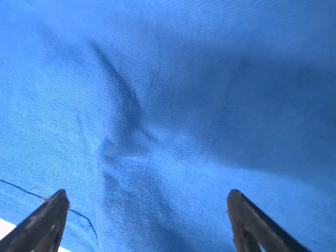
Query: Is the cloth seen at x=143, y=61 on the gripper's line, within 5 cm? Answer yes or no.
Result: No.
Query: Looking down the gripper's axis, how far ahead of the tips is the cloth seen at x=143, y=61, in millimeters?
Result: 57
